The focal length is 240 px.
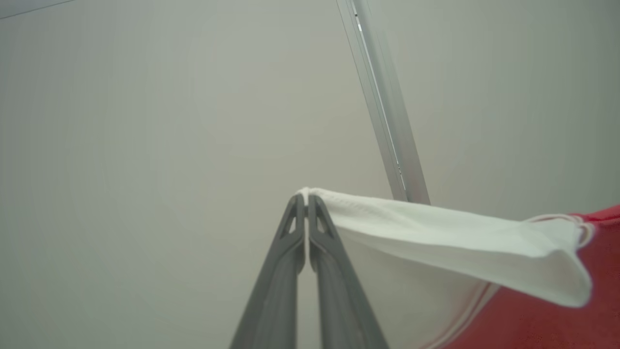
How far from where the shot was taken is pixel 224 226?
412 millimetres

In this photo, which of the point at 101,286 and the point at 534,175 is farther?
the point at 534,175

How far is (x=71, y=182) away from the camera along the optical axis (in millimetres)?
368

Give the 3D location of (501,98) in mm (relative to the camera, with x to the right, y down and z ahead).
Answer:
(392, -181, 474)

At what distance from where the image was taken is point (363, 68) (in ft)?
1.298

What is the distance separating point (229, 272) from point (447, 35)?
59.3cm

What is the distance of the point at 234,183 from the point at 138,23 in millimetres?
299

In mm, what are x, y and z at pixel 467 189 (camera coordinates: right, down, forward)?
(323, 8, 482)

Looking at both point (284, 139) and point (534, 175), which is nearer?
point (284, 139)

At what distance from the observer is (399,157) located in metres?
0.451

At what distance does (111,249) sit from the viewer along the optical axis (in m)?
0.374

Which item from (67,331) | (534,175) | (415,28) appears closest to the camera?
(67,331)

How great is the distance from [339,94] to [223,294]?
39.6 cm

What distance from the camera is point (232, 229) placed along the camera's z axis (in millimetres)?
414

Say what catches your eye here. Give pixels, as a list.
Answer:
- garment (435,233)

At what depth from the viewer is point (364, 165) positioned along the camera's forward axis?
44.6cm

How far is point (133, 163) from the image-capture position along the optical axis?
0.384m

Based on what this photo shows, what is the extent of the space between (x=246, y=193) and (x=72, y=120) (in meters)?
0.300
